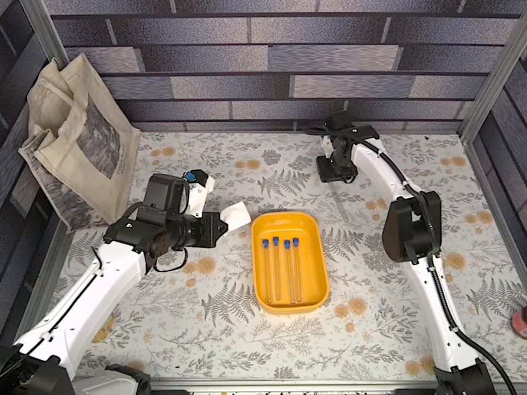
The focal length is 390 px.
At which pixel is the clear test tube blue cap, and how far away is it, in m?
(265, 242), 0.988 m
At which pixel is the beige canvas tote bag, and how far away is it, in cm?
(81, 149), 92.3 cm
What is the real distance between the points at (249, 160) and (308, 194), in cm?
20.9
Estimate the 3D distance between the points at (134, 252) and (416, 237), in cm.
49.8
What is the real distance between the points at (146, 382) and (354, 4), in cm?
93.7
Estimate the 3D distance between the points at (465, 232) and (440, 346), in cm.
42.0
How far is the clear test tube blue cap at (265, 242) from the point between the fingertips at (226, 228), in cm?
19.5
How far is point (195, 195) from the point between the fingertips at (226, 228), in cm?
11.8
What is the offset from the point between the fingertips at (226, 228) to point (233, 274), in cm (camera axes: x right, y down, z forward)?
0.8, 12.7, 11.3
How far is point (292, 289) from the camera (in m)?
0.90
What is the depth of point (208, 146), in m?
1.21
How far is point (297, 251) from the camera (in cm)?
97.5
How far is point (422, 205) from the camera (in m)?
0.74
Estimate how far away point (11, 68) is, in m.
0.88
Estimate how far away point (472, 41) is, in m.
1.04
